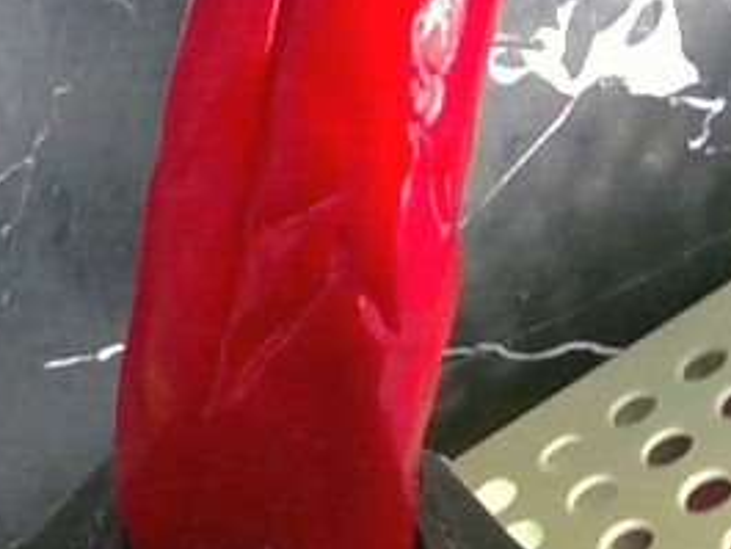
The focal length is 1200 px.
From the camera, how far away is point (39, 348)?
21.8 cm

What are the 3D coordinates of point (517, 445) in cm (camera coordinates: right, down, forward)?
(2.8, 3.3, 22.9)

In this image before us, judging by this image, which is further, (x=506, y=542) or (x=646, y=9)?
(x=646, y=9)

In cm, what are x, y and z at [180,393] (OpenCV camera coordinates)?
(-1.5, 0.9, 9.3)

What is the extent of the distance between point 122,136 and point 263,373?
0.412 ft

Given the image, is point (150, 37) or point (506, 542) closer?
point (506, 542)

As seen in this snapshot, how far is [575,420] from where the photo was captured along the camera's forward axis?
0.23 m

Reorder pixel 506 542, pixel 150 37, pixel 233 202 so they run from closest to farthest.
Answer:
pixel 233 202, pixel 506 542, pixel 150 37

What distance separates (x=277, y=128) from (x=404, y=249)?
0.042 feet

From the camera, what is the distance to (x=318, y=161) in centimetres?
8.3

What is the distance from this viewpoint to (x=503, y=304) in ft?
0.77

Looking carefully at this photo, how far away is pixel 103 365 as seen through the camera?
22.2 centimetres

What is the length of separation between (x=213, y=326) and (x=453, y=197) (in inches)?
0.80

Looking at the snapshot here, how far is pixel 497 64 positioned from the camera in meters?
0.22

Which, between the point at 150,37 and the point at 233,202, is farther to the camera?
the point at 150,37

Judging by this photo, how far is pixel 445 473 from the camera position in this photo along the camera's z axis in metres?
0.13

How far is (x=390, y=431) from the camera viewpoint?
9.5 centimetres

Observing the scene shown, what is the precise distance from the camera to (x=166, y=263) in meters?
0.09

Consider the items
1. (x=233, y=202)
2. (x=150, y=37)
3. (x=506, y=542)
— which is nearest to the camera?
(x=233, y=202)

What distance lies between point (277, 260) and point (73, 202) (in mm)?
132

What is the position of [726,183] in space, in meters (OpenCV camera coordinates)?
(0.068, -0.017, 0.233)

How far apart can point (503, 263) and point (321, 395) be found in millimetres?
142

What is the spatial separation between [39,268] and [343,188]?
0.14 metres
